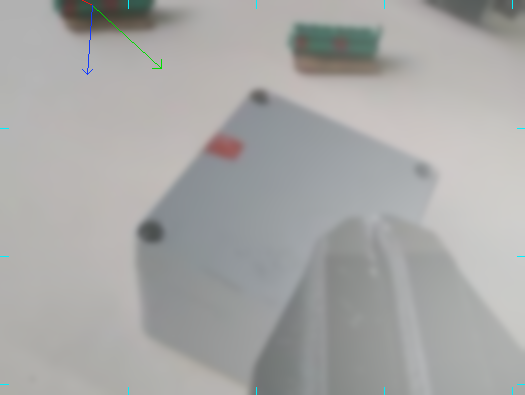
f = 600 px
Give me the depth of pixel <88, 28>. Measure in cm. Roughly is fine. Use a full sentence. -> From the look of it, pixel <88, 28> is 31 cm from the camera.
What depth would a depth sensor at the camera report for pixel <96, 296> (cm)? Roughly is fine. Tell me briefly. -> Pixel <96, 296> lies at roughly 22 cm from the camera.
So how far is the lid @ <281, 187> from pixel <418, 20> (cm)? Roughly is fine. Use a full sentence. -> A string stretched from the lid @ <281, 187> to pixel <418, 20> would measure 22 cm.
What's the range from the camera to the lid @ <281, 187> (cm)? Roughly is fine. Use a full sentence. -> In camera coordinates, the lid @ <281, 187> has a depth of 19 cm.
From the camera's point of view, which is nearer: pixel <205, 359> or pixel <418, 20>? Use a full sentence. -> Of pixel <418, 20> and pixel <205, 359>, the one nearer the lens is pixel <205, 359>.
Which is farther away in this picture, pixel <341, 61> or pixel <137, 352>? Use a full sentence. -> From the camera's viewpoint, the farther of pixel <341, 61> and pixel <137, 352> is pixel <341, 61>.
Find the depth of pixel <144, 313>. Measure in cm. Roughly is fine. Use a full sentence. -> The distance between the camera and pixel <144, 313> comes out to 20 cm.
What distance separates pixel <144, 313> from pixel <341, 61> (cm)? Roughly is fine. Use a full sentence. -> The actual distance between pixel <144, 313> and pixel <341, 61> is close to 18 cm.
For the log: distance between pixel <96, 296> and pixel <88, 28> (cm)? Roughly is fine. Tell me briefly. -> The Euclidean distance from pixel <96, 296> to pixel <88, 28> measures 15 cm.
